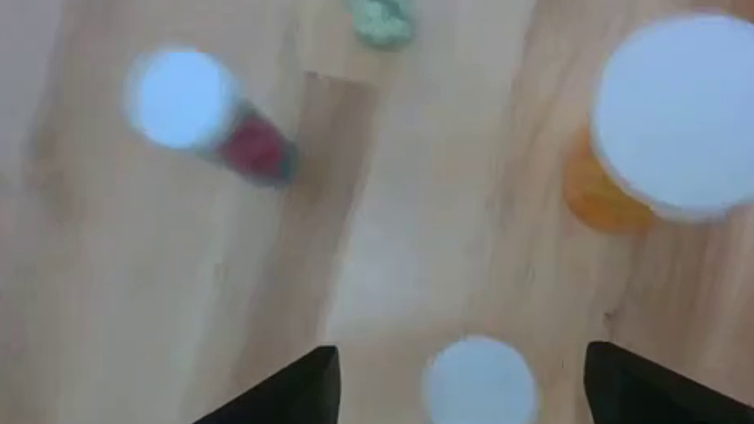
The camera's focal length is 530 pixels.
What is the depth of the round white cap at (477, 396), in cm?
12.6
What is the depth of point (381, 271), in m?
0.19
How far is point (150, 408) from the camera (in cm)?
19.9
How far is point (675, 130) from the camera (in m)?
0.12
